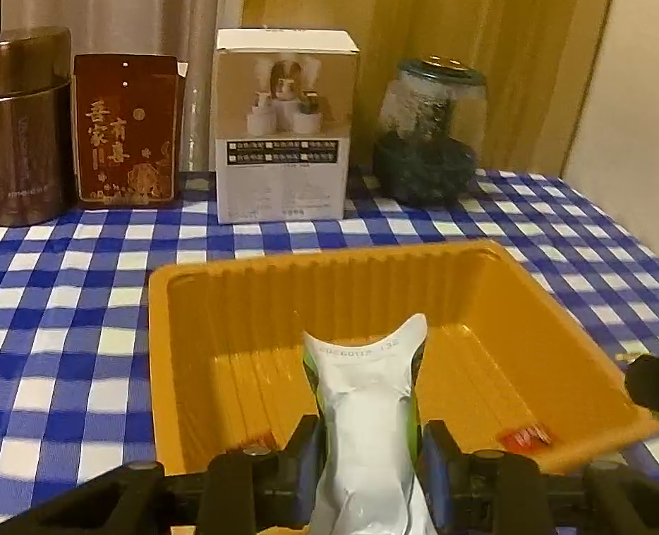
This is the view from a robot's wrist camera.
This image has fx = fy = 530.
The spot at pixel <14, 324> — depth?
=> 366 mm.
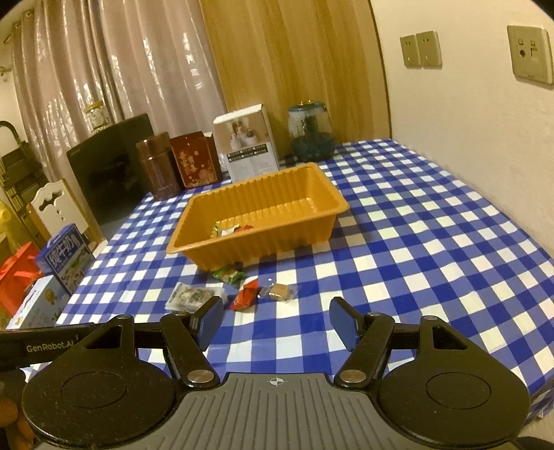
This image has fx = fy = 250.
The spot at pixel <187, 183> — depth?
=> 738 mm.
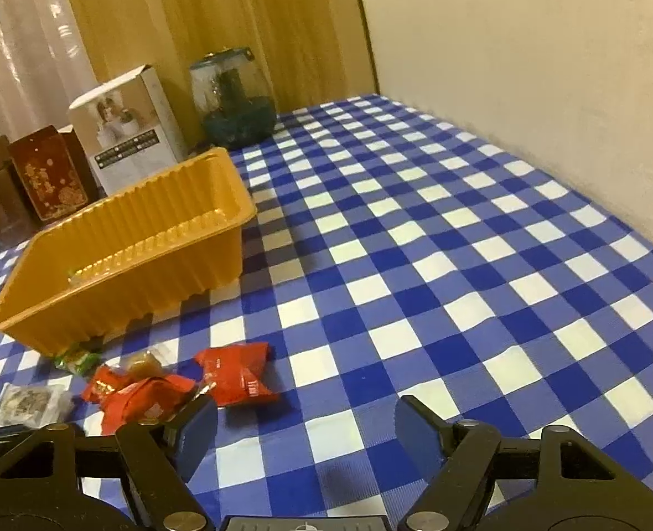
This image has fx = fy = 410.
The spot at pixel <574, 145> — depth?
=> 350 mm.
